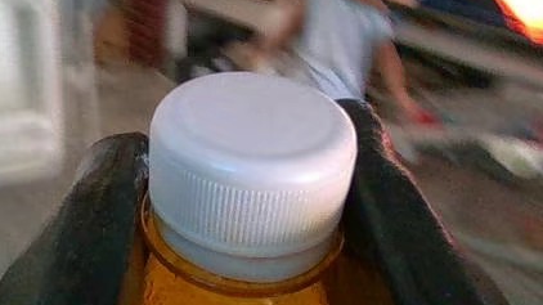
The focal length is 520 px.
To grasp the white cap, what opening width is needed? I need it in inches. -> 1.0
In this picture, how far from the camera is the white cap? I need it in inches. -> 2.6
